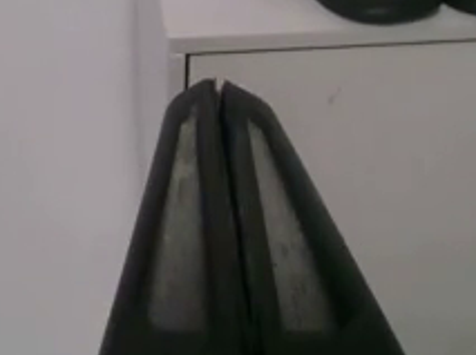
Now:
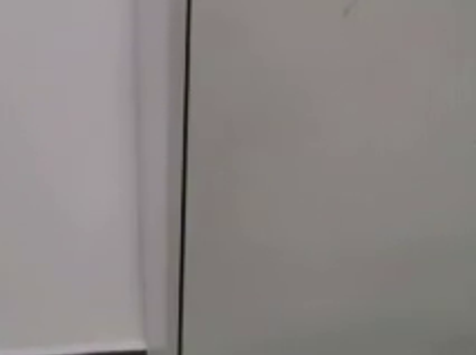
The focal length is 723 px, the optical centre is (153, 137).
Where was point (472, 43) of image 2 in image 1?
[448, 124]
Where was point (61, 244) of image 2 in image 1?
[65, 277]
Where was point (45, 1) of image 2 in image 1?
[51, 54]
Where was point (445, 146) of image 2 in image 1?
[425, 212]
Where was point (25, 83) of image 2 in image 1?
[32, 130]
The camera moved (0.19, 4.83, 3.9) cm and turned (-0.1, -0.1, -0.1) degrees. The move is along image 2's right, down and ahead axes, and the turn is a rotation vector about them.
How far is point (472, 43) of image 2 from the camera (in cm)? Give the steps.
Match in image 1: (448, 124)
Lens distortion: small
Without the rotation = (448, 124) rotated by (0.1, 0.1, 0.1) degrees = (450, 123)
Parallax in y = 123 - 43 = 80 px
Pixels from centre = 123 - 137 = -14 px
Depth = (focal length × move down - pixels from centre × move ahead) / parallax = (723 × 4.83 - (-14) × 3.9) / 80 = (3492.09 - (-54.6)) / 80 = 3546.69 / 80 = 44.3 cm
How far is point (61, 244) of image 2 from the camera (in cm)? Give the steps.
Match in image 1: (65, 277)
Lens distortion: small
Without the rotation = (65, 277) rotated by (0.1, 0.1, 0.1) degrees = (66, 276)
Parallax in y = 276 - 244 = 32 px
Pixels from centre = 276 - 137 = 139 px
Depth = (focal length × move down - pixels from centre × move ahead) / parallax = (723 × 4.83 - 139 × 3.9) / 32 = (3492.09 - 542.1) / 32 = 2949.99 / 32 = 92.2 cm
